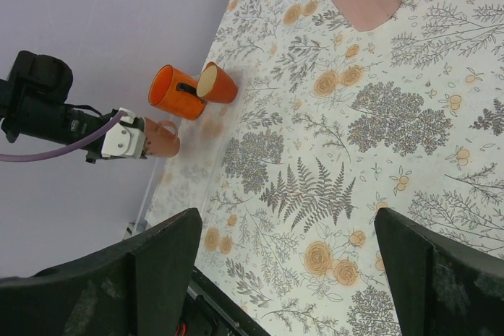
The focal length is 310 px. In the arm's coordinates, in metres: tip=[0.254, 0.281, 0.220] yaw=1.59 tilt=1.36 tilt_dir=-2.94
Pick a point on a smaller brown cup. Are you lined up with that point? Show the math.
Smaller brown cup: pixel (217, 83)
Going straight down, the gripper lands at: (434, 263)
Gap right in the image ≈ -0.275 m
Gap up in the image ≈ 0.319 m
Image right, in the arm's axes = (cos(yaw), sin(yaw)) = (cos(1.59), sin(1.59)) = (-0.019, 1.000)
Image up, in the arm's axes = (-sin(yaw), cos(yaw)) = (-1.000, -0.019)
Move = gap right · image right + gap up · image up = -0.275 · (-0.019, 1.000) + 0.319 · (-1.000, -0.019) = (-0.314, -0.281) m
Goal = tip + move = (0.254, 0.281) + (-0.314, -0.281) = (-0.060, 0.000) m
Length of the move = √((-0.314)² + (-0.281)²) = 0.421 m
Lined up (within 0.02 m)? 0.421 ≥ 0.02, so no
